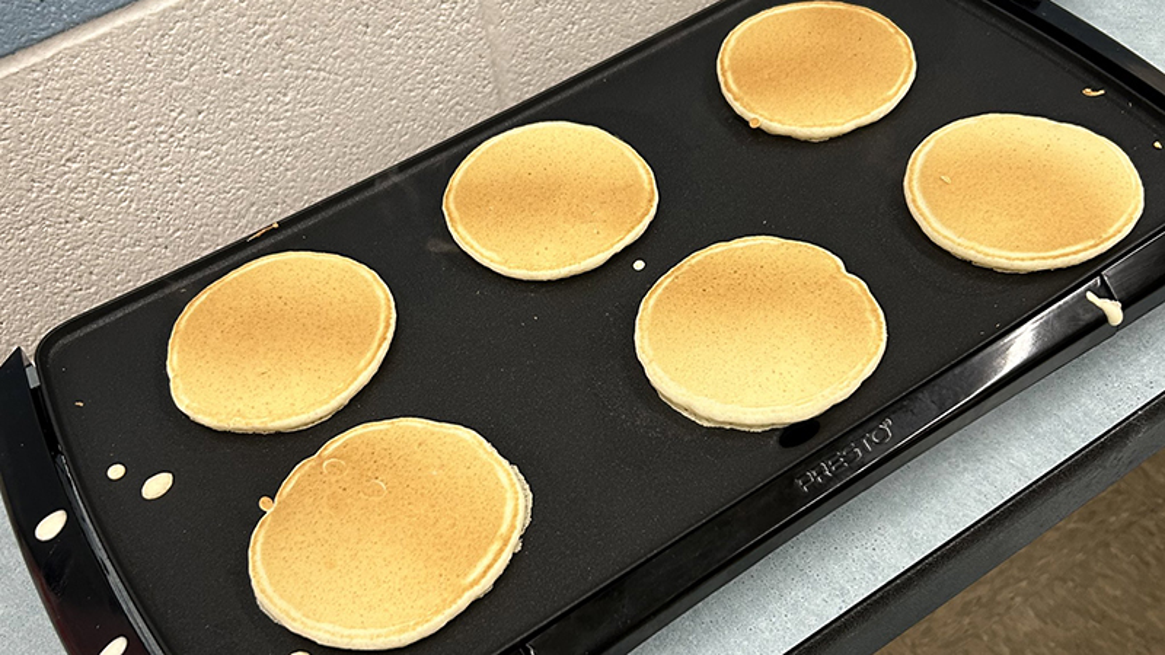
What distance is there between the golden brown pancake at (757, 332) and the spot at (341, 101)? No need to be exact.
They're about 28 cm apart.
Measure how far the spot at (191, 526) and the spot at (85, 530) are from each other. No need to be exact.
Around 5 cm, point to point.
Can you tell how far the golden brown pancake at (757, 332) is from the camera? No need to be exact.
72 cm or so.
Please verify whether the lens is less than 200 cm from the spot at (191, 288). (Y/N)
Y
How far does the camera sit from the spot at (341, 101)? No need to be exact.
Close to 86 cm.
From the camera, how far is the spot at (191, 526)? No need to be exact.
The depth is 69 cm.
